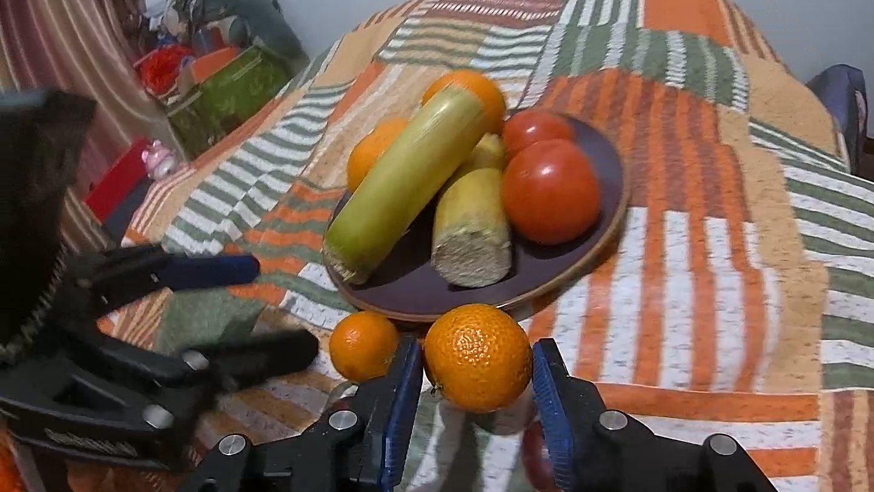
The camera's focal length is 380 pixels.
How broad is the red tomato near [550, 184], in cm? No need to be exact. 5 centimeters
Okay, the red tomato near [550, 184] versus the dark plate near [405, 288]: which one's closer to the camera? the red tomato
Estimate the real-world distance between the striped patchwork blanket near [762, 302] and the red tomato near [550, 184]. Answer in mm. 110 millimeters
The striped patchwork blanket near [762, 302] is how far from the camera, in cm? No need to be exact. 12 centimeters
